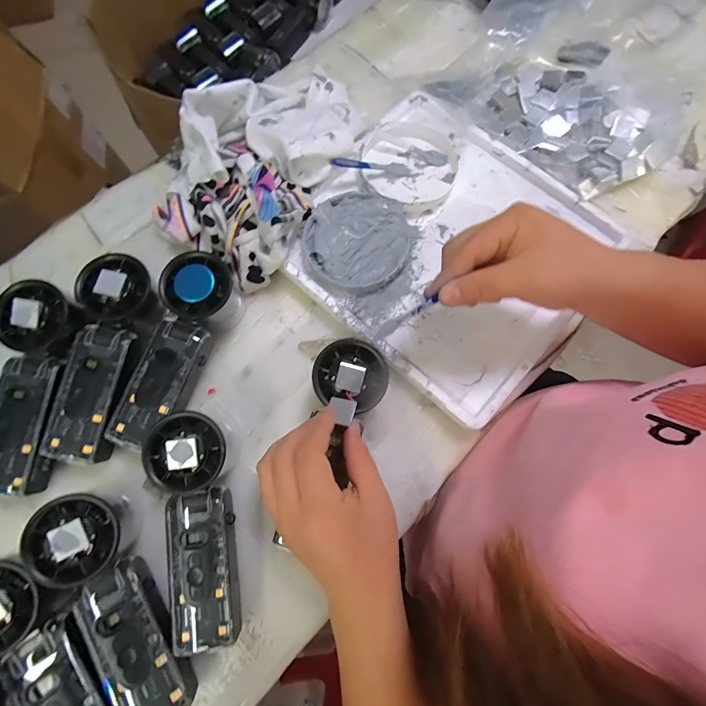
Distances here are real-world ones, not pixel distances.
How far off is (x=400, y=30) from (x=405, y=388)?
0.45 metres

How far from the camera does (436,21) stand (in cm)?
46.1

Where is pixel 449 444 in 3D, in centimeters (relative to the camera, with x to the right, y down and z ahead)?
(8.7, 8.2, 33.1)

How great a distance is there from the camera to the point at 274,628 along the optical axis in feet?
0.95

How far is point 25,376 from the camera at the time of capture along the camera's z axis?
30.0 centimetres

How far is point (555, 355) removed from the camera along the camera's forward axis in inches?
14.00

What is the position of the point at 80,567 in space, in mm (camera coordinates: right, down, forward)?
(-186, 147, 250)

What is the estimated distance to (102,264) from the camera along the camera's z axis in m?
0.31

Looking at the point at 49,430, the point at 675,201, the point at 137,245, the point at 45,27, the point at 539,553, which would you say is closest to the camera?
the point at 539,553

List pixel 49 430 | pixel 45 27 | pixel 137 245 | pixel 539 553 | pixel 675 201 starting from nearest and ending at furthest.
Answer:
pixel 539 553 → pixel 49 430 → pixel 137 245 → pixel 675 201 → pixel 45 27

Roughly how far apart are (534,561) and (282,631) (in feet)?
0.70

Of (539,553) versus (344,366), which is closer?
(539,553)

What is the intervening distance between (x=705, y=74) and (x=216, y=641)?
0.71 m

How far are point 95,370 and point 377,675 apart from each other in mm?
305

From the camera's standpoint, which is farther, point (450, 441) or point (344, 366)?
point (450, 441)

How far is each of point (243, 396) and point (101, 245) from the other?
0.21 meters

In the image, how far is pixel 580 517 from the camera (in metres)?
0.19

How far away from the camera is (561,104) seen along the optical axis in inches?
16.28

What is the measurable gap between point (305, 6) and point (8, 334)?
0.82 metres

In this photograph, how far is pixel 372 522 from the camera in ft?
0.76

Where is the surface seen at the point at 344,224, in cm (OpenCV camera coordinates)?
(-0.8, -12.1, 35.7)

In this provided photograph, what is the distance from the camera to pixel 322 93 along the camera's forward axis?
39.8 centimetres

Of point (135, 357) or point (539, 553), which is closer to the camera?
point (539, 553)
